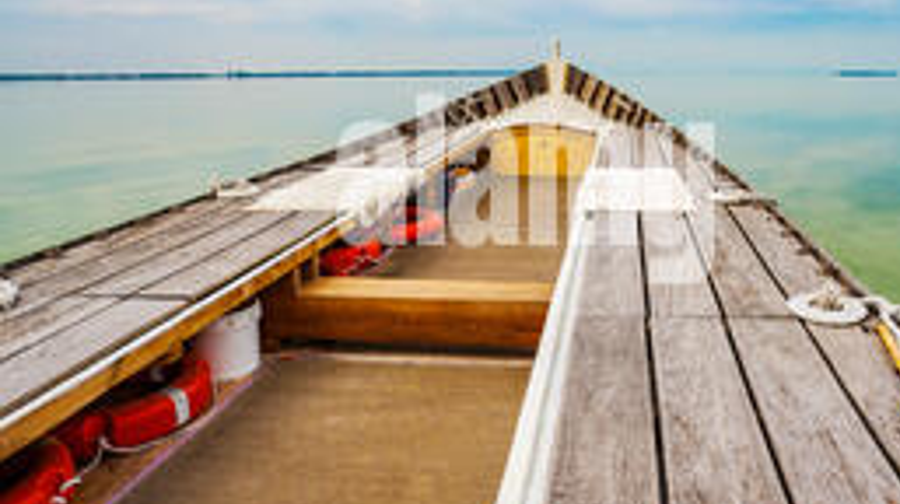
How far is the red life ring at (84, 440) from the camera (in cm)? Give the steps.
Endpoints: (82, 413), (82, 471)
Actual size ≈ 26.8 cm
Size in pixels = 471 - 413 = 58 px
Focal length ≈ 670 px
Distance = focal length · actual size / size in pixels = 670 · 26.8 / 58 = 309.6 cm
